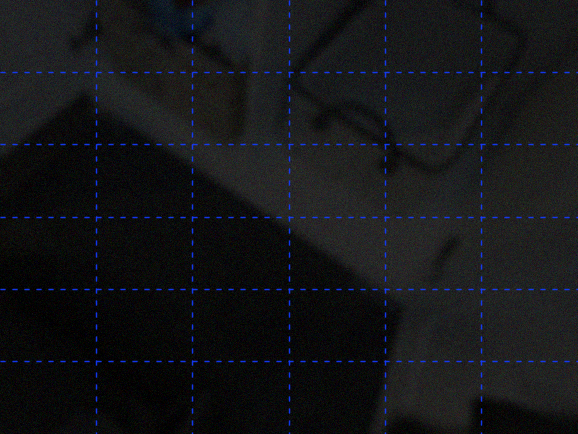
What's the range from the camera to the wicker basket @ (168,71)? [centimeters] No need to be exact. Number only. 72
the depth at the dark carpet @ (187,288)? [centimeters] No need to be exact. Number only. 78
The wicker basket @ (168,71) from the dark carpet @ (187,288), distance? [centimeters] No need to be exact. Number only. 41
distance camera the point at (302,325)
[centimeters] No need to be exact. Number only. 79
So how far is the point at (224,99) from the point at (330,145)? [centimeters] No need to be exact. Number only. 20
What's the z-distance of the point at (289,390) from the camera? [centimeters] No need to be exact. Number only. 73
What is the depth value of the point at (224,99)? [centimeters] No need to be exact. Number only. 68
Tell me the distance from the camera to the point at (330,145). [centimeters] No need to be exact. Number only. 73
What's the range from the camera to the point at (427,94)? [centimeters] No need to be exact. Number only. 89
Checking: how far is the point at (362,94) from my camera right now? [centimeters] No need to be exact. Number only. 86
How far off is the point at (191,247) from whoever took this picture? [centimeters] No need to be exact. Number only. 82
